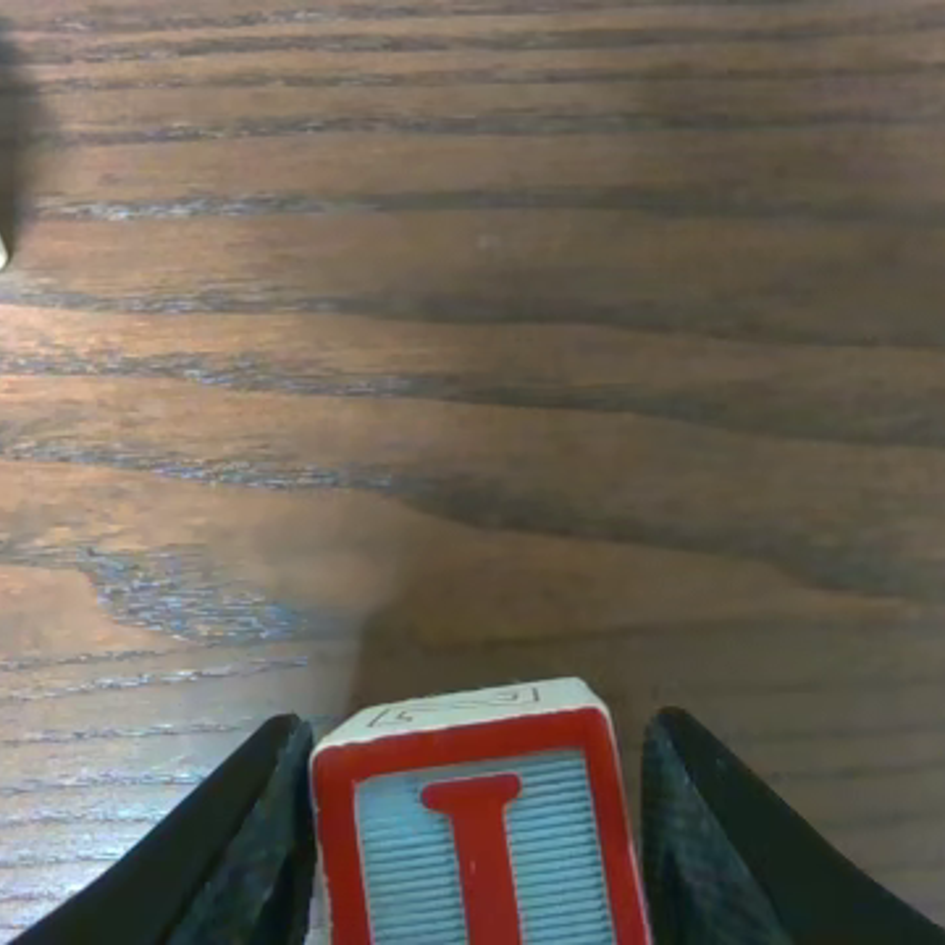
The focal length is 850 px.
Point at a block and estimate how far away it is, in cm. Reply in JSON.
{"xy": [465, 783], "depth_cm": 8.0}
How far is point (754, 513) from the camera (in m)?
0.12
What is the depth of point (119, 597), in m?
0.12
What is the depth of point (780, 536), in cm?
11.4
